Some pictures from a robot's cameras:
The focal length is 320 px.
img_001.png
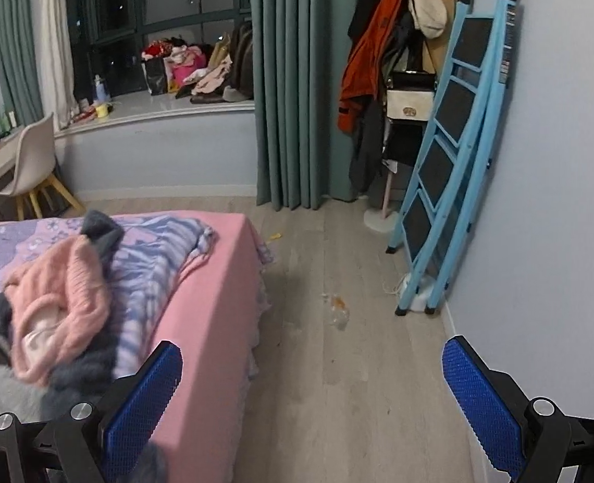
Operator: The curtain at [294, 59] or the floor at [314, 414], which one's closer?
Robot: The floor.
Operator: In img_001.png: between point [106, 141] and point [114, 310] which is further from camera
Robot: Point [106, 141].
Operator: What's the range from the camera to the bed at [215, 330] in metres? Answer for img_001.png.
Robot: 0.73 m.
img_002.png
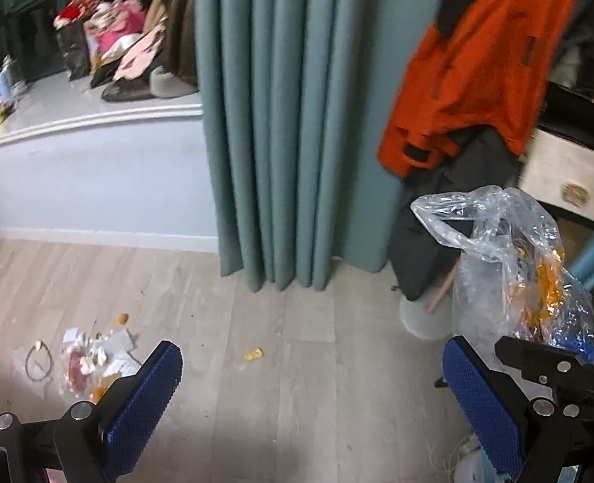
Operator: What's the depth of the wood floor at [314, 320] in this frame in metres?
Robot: 1.02 m.
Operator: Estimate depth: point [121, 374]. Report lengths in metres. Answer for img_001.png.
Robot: 0.53 m.
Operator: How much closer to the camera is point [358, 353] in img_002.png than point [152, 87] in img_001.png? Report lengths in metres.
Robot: 1.11 m.
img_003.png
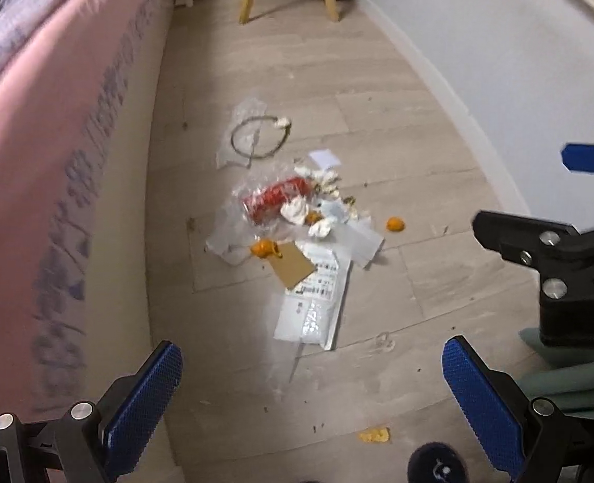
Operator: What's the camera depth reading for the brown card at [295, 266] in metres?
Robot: 0.64 m.
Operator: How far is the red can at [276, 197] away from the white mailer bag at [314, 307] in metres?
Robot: 0.24 m.
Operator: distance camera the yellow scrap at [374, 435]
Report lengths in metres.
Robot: 0.51 m.
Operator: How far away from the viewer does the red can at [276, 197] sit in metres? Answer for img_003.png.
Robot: 0.67 m.
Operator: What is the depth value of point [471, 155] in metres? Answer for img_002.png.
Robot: 0.53 m.
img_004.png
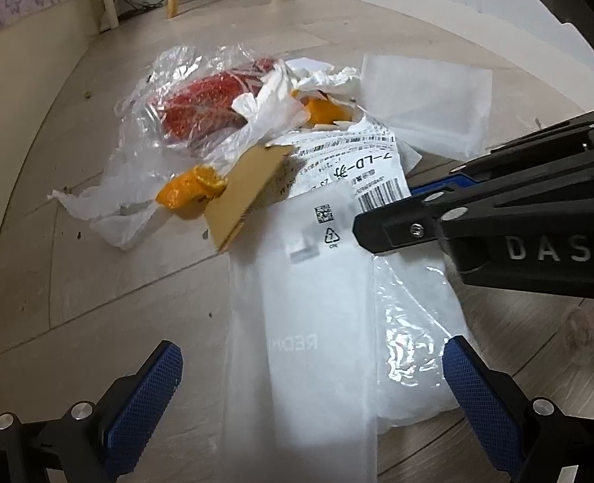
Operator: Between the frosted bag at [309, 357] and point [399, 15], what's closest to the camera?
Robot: The frosted bag at [309, 357].
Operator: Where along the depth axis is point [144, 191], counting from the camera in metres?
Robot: 0.25 m.
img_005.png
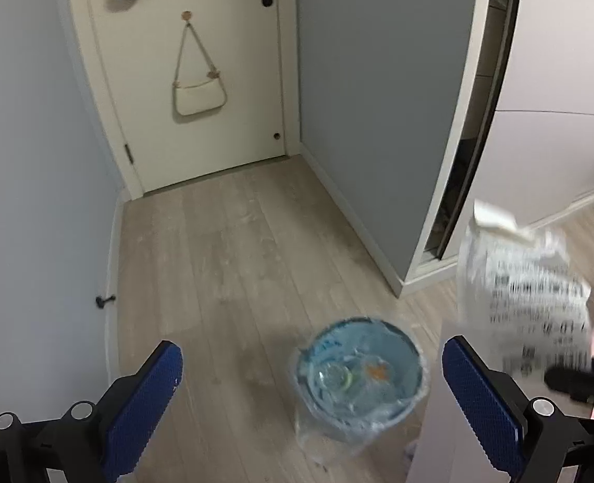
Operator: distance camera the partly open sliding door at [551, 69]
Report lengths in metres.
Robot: 0.56 m.
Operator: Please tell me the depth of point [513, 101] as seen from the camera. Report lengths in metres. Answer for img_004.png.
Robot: 0.34 m.
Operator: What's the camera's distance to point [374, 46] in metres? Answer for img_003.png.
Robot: 1.03 m.
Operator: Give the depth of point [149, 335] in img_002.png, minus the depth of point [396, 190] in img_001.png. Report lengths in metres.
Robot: -0.89 m.
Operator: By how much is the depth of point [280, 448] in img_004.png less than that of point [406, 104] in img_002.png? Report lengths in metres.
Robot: 0.46 m.
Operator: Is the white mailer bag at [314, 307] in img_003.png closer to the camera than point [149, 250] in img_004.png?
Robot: No.
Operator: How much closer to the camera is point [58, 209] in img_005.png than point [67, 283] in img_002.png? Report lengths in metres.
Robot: 0.32 m.
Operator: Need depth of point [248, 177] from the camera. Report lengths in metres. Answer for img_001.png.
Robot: 1.93 m.
